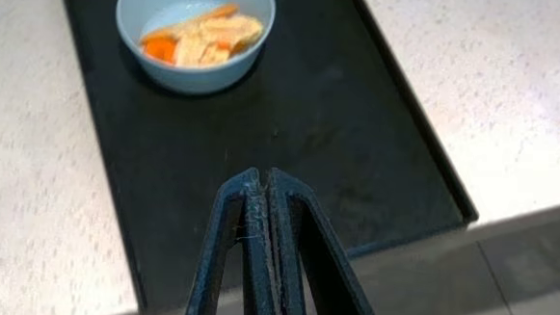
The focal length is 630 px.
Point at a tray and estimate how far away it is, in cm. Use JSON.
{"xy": [318, 118], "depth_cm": 50.3}
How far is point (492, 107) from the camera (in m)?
0.515
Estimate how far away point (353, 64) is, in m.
0.525
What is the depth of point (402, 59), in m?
0.534
